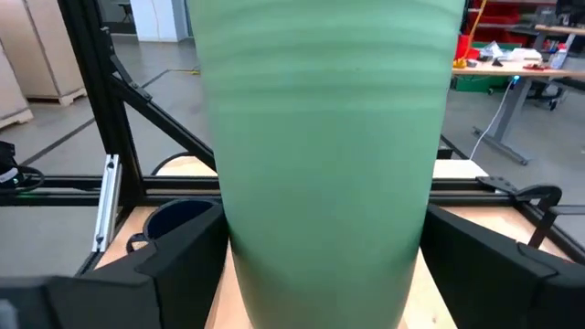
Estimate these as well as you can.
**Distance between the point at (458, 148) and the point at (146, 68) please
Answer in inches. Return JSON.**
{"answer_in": 164.6}

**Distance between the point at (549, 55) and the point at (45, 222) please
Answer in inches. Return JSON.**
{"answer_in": 141.1}

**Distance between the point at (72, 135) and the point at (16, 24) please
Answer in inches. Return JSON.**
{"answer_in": 49.9}

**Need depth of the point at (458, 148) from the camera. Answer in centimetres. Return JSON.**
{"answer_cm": 262.1}

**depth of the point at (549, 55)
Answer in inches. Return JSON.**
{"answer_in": 86.9}

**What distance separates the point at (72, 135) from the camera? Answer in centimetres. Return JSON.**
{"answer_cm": 263.5}

